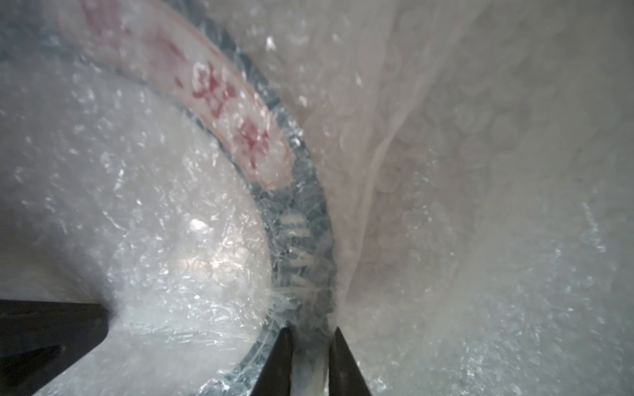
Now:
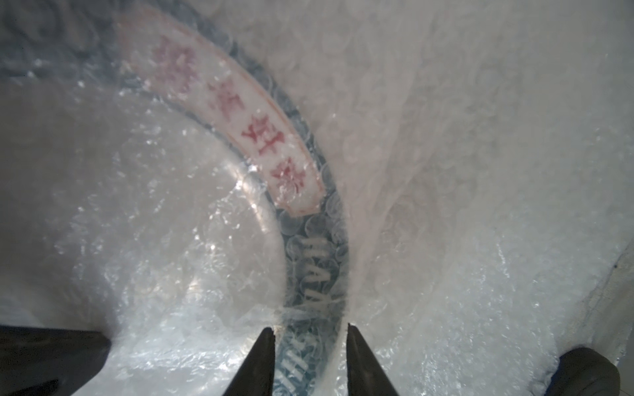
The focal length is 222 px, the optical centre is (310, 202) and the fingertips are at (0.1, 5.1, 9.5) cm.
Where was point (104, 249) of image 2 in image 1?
[83, 229]
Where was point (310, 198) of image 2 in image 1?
[279, 165]
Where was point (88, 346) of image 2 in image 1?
[81, 318]
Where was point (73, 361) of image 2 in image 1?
[67, 330]
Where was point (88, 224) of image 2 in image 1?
[59, 205]
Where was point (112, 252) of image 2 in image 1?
[91, 231]
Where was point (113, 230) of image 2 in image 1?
[84, 209]
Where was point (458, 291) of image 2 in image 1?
[514, 271]
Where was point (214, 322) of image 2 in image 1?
[204, 300]
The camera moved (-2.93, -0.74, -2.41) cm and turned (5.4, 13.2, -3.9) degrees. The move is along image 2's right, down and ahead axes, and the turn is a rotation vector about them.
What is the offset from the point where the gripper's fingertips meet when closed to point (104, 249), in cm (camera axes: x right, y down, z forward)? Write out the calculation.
Same point in image 1: (83, 229)
Lens distortion: small
With the camera's turn undone = (83, 229) rotated by (-5.4, -13.2, 3.9) degrees = (-66, 241)
Shift in x = -66 - 104 = -170 px
Pixels from centre = -66 - 310 = -376 px
Depth = (focal length * move right - pixels from centre * move ahead) / shift = (222 * (-2.93) - (-376) * (-2.41)) / (-170) = (-650.46 - 906.16) / (-170) = -1556.62 / (-170) = 9.2 cm
Right of the camera ~ -8.6 cm
Down from the camera ~ 1.8 cm
Offset = (right, down, depth) - fingertips = (-8.6, 1.8, 9.2) - (0.1, 5.1, 9.5) = (-8.7, -3.3, -0.3) cm
Between the fingers? no
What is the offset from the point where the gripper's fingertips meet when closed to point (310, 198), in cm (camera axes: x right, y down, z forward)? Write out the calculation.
Same point in image 1: (279, 165)
Lens distortion: small
With the camera's turn undone = (279, 165) rotated by (-5.4, -13.2, 3.9) degrees = (227, 181)
Shift in x = 227 - 310 = -83 px
Pixels from centre = 227 - 310 = -83 px
Depth = (focal length * move right - pixels from centre * move ahead) / shift = (222 * (-2.93) - (-83) * (-2.41)) / (-83) = (-650.46 - 200.03) / (-83) = -850.49 / (-83) = 10.2 cm
Right of the camera = (x - centre x) * depth / focal length = (310 - 310) * 10.2 / 222 = 0.0 cm
Down from the camera = (y - centre y) * depth / focal length = (198 - 202) * 10.2 / 222 = -0.2 cm
Offset = (right, down, depth) - fingertips = (0.0, -0.2, 10.2) - (0.1, 5.1, 9.5) = (-0.1, -5.3, 0.7) cm
Between the fingers? no
